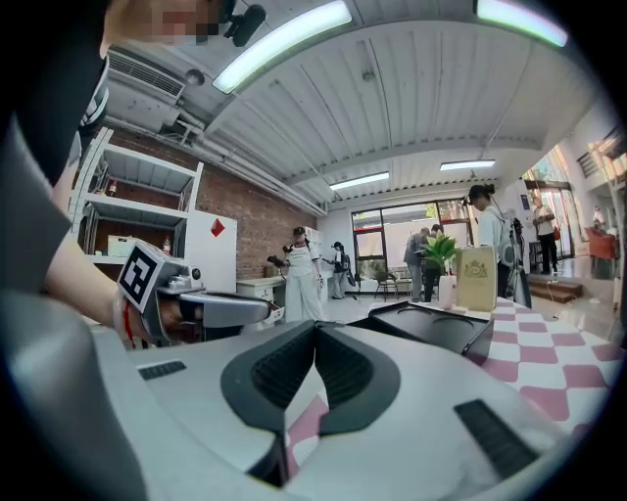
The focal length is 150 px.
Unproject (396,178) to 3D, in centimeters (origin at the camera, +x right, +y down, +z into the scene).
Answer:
(206.1, -170.5, 322.7)

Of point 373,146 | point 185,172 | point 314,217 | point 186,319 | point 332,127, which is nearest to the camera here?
point 186,319

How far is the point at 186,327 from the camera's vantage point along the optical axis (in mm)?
123

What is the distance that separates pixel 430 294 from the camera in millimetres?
2299

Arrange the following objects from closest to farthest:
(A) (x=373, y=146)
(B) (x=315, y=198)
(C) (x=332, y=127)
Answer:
(C) (x=332, y=127) < (A) (x=373, y=146) < (B) (x=315, y=198)

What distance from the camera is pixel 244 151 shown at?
7.250 ft

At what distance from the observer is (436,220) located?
11.273 ft

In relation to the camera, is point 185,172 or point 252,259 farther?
point 252,259

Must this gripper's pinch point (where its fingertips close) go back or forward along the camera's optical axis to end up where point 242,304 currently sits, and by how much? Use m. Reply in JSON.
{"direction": "forward", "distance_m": 0.042}

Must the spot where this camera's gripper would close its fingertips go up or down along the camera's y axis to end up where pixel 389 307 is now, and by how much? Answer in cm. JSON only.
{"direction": "down", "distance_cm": 11.6}

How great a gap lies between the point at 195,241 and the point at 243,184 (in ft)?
5.59

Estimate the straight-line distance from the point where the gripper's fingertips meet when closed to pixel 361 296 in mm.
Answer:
4201

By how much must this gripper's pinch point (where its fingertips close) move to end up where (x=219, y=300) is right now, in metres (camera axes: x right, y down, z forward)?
(-0.095, 0.006, 0.032)

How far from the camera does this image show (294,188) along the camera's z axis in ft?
11.60

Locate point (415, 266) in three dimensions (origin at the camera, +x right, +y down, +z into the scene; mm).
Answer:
(2086, 414, 2660)

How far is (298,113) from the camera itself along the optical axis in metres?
1.60

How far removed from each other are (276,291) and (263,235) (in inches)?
46.40

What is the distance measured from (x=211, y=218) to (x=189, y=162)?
118.9 centimetres

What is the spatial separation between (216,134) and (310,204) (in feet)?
8.92

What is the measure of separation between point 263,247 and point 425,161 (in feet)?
12.70

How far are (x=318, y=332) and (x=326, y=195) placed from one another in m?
4.34

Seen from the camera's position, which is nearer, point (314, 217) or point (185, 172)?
point (185, 172)

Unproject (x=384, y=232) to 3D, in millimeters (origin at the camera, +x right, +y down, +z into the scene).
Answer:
(2059, -413, 4056)

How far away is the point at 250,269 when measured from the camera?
2.54 m

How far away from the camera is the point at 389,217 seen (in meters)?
4.06

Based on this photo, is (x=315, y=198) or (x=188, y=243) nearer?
(x=188, y=243)

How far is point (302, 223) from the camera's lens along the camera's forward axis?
13.927 ft
